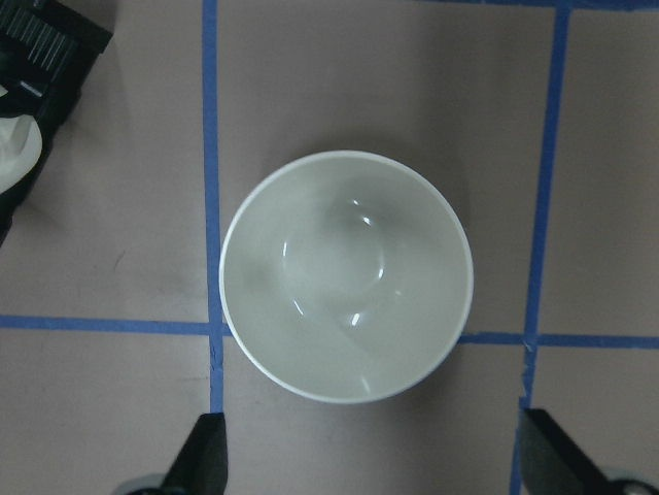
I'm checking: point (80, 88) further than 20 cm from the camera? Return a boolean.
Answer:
true
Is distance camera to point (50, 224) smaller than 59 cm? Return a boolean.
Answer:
true
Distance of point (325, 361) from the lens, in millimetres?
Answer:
Depth: 321 mm.
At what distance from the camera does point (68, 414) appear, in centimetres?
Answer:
Roughly 37.2 cm.
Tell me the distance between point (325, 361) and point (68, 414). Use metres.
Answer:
It comes to 0.215 m.
